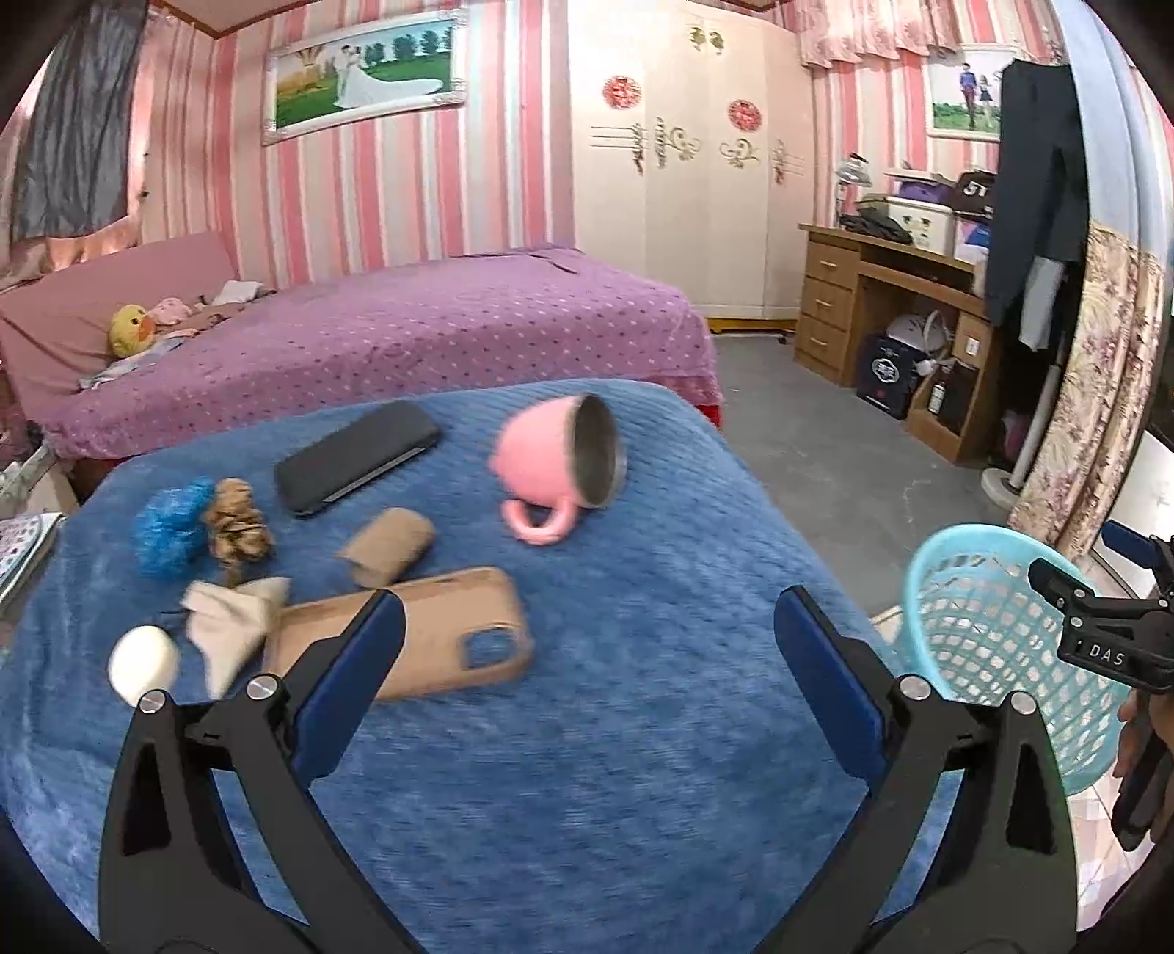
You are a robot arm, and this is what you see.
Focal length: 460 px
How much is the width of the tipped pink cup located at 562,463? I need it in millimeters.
approximately 93 millimeters
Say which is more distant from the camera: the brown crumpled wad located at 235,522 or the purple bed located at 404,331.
the purple bed
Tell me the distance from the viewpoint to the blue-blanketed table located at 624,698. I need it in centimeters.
approximately 19.2 centimeters
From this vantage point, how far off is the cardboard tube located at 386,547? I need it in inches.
approximately 9.9 inches
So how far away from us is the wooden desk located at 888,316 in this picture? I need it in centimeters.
approximately 169.7 centimeters
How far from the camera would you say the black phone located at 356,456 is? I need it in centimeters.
approximately 35.2 centimeters
